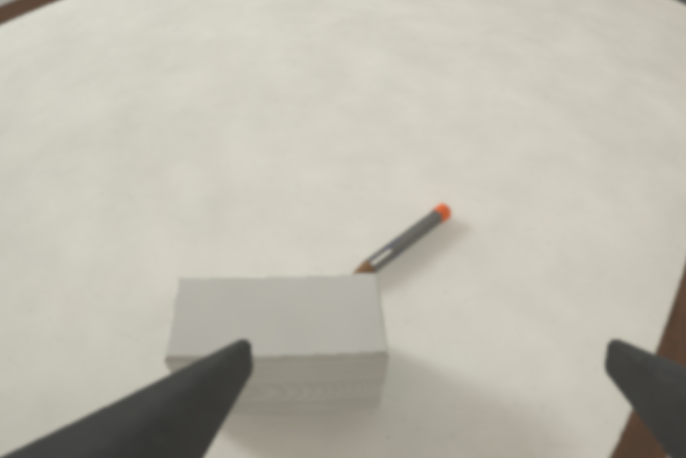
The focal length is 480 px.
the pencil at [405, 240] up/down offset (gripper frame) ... up 12 millimeters
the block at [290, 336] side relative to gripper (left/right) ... left
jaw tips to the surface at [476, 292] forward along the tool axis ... 115 millimeters
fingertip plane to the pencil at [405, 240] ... 128 millimeters
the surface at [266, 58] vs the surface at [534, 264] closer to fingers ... the surface at [534, 264]
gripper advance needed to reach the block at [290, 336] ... 28 millimeters
